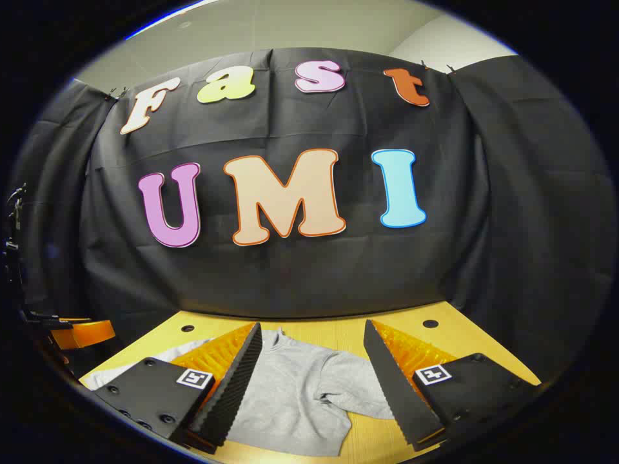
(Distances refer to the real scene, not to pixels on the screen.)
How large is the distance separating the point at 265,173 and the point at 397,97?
2.193 ft

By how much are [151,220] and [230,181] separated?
337 mm

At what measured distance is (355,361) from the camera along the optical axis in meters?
0.41

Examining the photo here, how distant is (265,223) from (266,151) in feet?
0.88

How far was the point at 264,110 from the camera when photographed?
0.60 meters

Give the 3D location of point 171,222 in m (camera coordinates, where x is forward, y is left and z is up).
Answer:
(0.594, 0.471, 0.040)

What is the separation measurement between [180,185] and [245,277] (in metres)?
0.41

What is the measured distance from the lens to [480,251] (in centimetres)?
63.0

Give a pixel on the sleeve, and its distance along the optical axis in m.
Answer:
(353, 386), 0.317 m

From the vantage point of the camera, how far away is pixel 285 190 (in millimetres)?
614

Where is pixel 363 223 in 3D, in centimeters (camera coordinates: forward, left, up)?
(63.5, -17.2, 2.9)

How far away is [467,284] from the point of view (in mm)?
636

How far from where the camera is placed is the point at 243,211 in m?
0.61

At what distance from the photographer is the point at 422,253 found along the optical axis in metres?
0.62

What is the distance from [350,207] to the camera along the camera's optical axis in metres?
0.64
